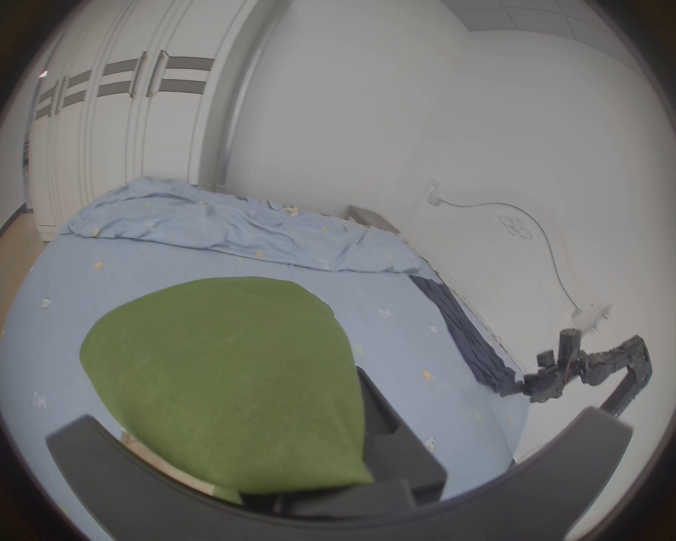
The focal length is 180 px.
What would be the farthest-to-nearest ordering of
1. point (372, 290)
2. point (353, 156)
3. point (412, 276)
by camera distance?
point (353, 156) > point (412, 276) > point (372, 290)

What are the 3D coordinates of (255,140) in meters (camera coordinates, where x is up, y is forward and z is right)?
(0.970, 1.111, -0.611)

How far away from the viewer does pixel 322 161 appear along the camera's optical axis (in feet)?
4.555

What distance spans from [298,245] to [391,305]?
41.3 centimetres

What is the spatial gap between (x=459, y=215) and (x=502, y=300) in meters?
0.627

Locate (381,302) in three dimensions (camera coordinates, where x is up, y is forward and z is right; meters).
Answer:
(-0.115, 0.661, 0.163)

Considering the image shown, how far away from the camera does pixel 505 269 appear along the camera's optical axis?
2.673ft

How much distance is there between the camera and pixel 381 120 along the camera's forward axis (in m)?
1.282

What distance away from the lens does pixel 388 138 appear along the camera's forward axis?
140.8 centimetres

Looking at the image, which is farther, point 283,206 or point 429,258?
point 429,258

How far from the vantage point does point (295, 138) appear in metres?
1.203

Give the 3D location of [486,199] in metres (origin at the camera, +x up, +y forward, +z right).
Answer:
(0.456, 0.918, 0.952)

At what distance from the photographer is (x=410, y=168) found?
1.539 meters

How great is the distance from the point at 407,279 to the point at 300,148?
1256 mm

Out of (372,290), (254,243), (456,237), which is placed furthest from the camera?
(456,237)

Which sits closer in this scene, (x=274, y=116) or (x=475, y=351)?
(x=475, y=351)

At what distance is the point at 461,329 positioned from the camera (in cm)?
71.4

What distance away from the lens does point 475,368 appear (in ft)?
1.731

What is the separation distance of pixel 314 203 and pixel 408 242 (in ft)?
2.966

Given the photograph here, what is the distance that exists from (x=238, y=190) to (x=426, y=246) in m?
1.573

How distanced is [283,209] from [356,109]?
1.102 metres

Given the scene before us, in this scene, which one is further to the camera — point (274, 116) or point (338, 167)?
point (338, 167)

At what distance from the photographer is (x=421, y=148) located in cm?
141.9
